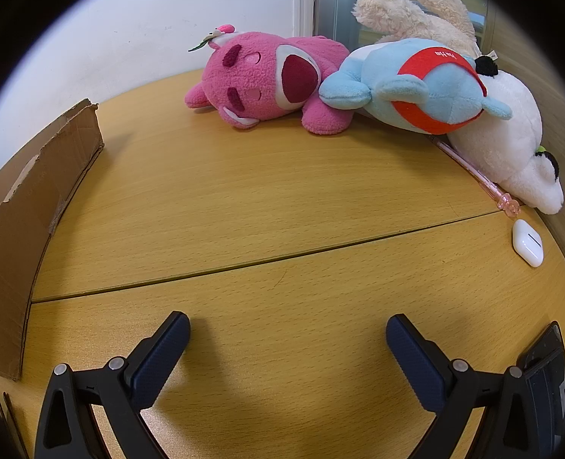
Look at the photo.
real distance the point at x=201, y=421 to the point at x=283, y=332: 6.3 centimetres
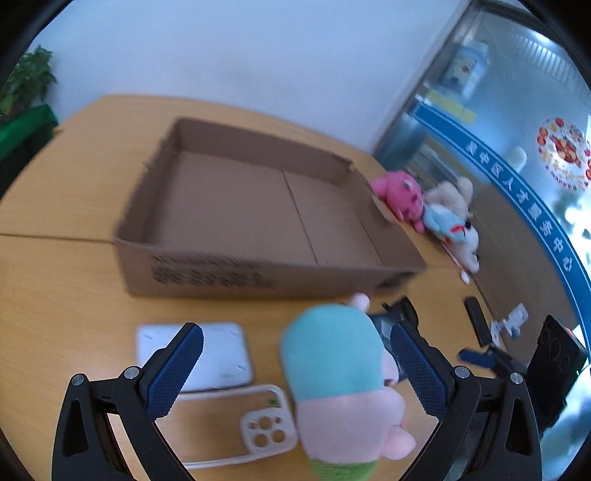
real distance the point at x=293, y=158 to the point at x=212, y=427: 52.4 centimetres
